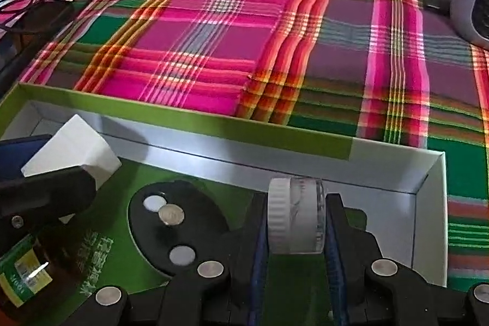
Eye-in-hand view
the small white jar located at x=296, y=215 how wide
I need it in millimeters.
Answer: roughly 18 mm
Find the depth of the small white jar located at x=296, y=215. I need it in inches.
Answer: About 4 in.
